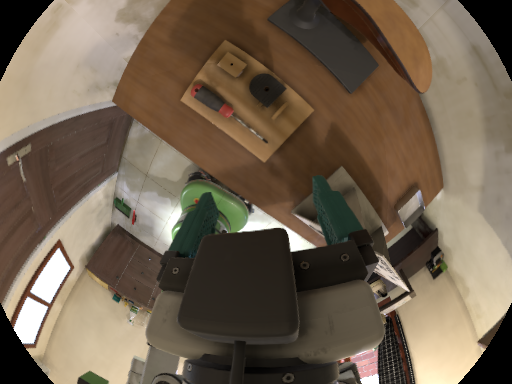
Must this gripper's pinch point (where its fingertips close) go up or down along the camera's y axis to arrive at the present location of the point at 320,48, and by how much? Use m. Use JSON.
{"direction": "up", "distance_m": 0.305}

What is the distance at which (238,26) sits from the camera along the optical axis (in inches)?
9.16

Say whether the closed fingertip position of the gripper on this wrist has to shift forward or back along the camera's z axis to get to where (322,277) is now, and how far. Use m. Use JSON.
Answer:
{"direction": "back", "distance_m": 0.102}

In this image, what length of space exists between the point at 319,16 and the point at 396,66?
225 millimetres

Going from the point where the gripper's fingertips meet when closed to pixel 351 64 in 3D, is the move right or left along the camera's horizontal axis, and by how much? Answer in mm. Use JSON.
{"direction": "right", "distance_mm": 204}

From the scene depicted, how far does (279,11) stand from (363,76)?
234mm

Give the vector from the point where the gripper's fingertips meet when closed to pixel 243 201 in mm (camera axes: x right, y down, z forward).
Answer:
(-102, 68, 1116)

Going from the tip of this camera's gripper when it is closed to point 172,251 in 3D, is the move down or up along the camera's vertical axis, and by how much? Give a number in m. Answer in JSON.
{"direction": "down", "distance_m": 0.034}

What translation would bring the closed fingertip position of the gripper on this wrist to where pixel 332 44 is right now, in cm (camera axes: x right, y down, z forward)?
(15.7, -31.9, 7.5)

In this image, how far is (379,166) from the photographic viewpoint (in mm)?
388

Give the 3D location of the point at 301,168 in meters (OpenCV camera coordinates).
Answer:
(0.114, -0.059, 0.406)

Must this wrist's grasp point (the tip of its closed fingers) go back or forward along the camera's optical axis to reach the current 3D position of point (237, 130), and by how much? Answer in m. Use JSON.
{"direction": "forward", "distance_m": 0.196}

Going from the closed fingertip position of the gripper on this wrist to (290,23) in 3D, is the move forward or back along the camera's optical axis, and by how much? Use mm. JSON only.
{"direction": "forward", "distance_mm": 58}

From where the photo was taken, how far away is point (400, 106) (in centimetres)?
29.1

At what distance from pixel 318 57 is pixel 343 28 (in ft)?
0.363

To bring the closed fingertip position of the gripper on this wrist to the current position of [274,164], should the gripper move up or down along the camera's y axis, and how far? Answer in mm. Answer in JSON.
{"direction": "up", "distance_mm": 71}

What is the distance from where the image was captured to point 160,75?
286mm

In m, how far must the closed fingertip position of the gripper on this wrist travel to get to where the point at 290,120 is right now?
0.250

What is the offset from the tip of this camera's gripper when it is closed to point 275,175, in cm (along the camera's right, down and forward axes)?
(4.2, -4.6, 26.1)

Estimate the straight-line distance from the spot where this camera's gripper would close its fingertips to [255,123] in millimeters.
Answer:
242
